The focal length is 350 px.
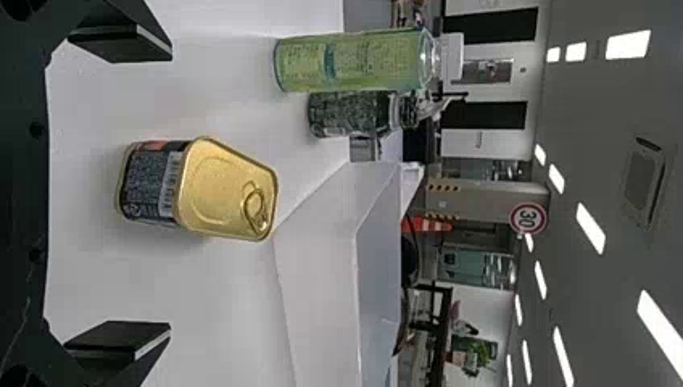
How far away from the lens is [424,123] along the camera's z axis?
1469 mm

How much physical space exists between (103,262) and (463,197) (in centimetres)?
785.9

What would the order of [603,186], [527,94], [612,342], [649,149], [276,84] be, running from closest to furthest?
[276,84] → [649,149] → [612,342] → [603,186] → [527,94]

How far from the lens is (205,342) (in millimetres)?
278

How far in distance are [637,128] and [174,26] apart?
483.6cm

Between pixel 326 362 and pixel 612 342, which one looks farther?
pixel 612 342

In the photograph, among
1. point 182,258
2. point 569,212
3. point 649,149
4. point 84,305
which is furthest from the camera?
point 569,212

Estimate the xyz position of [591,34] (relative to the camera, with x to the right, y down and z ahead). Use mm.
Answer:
(3776, -2383, 5213)

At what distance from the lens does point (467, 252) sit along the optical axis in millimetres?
8782

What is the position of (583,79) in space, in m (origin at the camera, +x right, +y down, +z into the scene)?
(3.769, -1.753, 5.378)

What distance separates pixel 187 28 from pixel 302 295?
0.907 ft

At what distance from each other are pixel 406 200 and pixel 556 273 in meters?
5.50

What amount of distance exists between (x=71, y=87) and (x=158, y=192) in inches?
2.55

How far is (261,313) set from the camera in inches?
14.02

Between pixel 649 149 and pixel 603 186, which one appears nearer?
pixel 649 149

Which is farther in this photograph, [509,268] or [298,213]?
[509,268]

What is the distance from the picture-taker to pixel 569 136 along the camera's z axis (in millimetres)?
5843

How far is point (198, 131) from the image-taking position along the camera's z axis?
256 mm

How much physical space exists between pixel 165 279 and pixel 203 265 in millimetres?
38

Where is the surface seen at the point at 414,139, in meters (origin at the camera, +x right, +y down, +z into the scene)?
(0.314, -0.227, 1.503)

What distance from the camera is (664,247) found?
3108 mm

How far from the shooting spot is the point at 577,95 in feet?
18.30

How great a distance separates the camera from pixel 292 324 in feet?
1.33
